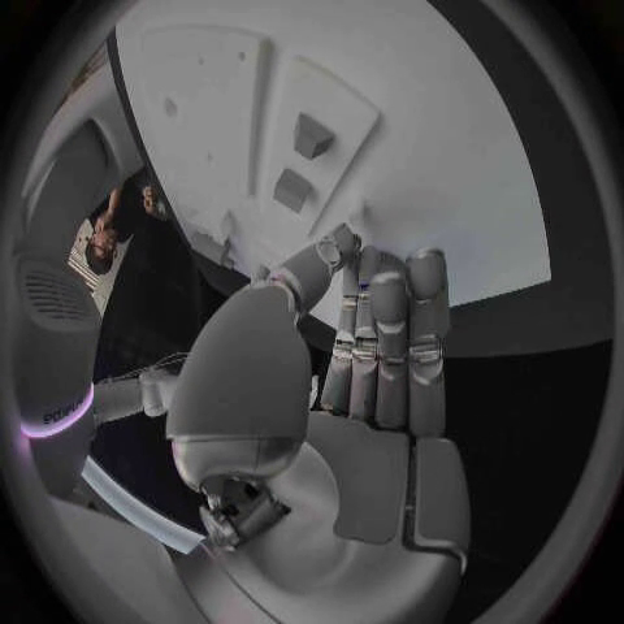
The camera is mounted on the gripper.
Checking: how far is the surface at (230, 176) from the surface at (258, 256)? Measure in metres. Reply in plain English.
A straight line from the surface at (230, 176) to the surface at (258, 256) would be 0.11 m long.
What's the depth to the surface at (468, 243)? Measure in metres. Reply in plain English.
The distance from the camera to the surface at (468, 243) is 0.10 m.
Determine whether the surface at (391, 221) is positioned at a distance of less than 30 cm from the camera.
Yes.
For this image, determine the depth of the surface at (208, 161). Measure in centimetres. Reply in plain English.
The estimated depth of the surface at (208, 161) from the camera is 12 cm.
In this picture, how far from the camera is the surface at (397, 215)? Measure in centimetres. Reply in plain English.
The distance from the camera to the surface at (397, 215) is 12 cm.
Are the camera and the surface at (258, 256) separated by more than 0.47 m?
No.
